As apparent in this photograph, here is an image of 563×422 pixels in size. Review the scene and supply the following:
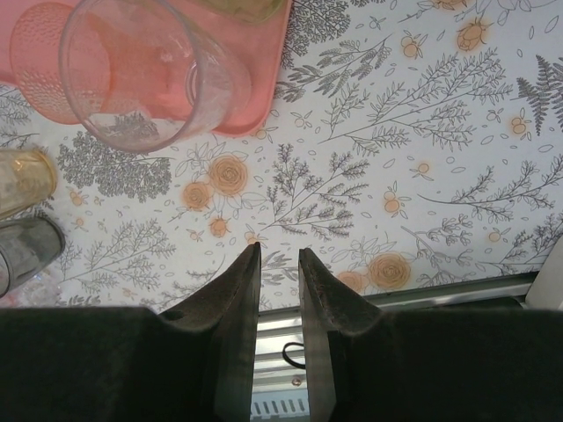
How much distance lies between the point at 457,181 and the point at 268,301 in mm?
217

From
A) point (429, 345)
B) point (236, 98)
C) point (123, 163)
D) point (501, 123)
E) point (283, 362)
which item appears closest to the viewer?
point (429, 345)

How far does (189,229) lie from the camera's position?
1.183 feet

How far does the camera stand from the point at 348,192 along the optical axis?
0.319 metres

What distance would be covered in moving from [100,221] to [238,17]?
0.838 feet

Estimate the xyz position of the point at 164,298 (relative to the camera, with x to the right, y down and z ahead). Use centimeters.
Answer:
(-13.4, 10.1, 39.1)

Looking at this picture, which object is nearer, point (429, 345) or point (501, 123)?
point (429, 345)

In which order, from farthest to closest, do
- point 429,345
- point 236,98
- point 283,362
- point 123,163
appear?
point 283,362, point 123,163, point 236,98, point 429,345

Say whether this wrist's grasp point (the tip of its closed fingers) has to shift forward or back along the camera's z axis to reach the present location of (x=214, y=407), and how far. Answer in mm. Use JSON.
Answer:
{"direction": "back", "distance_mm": 80}

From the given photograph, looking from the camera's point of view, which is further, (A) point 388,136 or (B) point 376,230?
(B) point 376,230

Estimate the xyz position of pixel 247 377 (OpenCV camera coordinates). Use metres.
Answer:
(-0.011, 0.053, 0.109)

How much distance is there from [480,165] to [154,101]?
27.0 centimetres

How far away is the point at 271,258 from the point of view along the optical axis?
35.2 cm

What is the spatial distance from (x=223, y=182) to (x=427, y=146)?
7.47 inches

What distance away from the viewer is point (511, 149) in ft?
0.934

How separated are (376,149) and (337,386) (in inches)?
10.48

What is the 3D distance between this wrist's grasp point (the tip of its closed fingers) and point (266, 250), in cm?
20.3

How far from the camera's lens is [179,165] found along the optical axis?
1.126 feet

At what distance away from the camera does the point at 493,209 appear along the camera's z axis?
0.300m

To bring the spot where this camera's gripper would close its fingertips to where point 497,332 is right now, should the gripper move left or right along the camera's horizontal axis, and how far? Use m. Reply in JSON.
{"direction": "right", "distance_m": 0.023}

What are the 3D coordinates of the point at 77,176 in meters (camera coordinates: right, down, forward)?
(-0.220, -0.036, 0.368)

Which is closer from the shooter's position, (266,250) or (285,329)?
(266,250)

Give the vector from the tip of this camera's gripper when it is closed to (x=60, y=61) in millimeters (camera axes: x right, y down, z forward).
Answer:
(-117, -98, 33)

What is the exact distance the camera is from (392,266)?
13.03 inches

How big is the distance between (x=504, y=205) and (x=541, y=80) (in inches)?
4.02

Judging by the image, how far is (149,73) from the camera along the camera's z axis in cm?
26.0

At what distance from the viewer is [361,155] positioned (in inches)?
12.13
